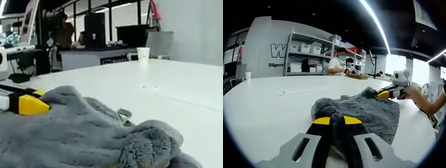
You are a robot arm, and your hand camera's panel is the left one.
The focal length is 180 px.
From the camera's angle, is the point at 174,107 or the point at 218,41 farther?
the point at 218,41

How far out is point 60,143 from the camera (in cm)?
17.2

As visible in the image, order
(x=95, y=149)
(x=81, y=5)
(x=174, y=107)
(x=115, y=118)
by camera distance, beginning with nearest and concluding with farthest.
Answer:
(x=95, y=149)
(x=115, y=118)
(x=174, y=107)
(x=81, y=5)

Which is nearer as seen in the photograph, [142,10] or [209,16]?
[209,16]

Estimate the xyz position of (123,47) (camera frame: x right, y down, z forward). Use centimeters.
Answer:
(19.6, -58.2, 285.7)

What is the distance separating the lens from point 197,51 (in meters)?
2.418

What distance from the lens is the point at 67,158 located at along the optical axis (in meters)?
0.149

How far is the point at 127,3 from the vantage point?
4173 millimetres

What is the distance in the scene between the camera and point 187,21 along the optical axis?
243.7 centimetres

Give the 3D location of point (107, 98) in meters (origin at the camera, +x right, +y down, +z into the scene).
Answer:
(-0.009, 0.033, 0.417)

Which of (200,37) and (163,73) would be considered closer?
(163,73)

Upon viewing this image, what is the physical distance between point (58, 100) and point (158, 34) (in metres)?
2.510

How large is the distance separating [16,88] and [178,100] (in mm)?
324

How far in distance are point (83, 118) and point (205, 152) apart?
0.513ft

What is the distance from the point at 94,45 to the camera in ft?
9.832

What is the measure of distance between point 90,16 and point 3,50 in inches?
112.57

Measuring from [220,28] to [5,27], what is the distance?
248.18 inches

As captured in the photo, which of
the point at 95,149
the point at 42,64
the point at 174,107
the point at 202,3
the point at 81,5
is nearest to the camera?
the point at 95,149

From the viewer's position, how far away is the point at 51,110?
0.259m

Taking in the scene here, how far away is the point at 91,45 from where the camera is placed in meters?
3.011

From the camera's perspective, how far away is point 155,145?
125 mm

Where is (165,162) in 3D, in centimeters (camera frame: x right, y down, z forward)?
(3.7, 5.5, 11.6)
